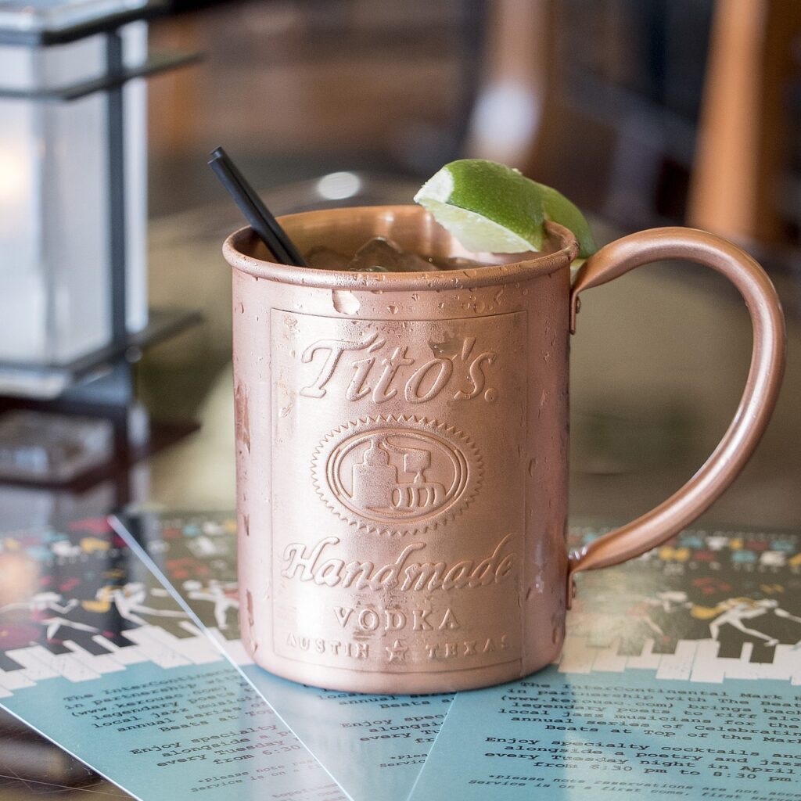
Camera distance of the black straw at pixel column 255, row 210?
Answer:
Roughly 49.1 centimetres from the viewpoint.
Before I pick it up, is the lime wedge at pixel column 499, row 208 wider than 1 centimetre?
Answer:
Yes.
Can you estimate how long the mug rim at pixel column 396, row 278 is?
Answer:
7.9 centimetres.
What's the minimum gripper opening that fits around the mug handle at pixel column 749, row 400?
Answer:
Roughly 5.1 centimetres.
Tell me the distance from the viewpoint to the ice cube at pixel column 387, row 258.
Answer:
It's 51.1 centimetres away.
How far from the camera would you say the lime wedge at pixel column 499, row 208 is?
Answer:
48.7 centimetres or so.
